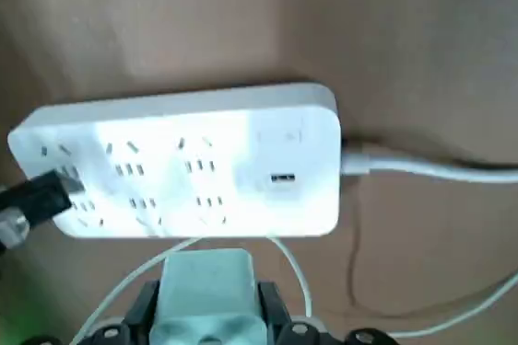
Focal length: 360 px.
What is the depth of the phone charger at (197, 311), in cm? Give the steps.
Physical span ≈ 3.9 cm
Edge pixels: (155, 315), (260, 307)
Span in the image = √((260 - 155)² + (315 - 307)²) = 105 px
Depth = focal length × physical span / span in the image = 360 × 3.9 / 105 = 13.4 cm
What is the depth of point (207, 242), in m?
0.271
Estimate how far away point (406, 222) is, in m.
0.239
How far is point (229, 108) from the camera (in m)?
0.175
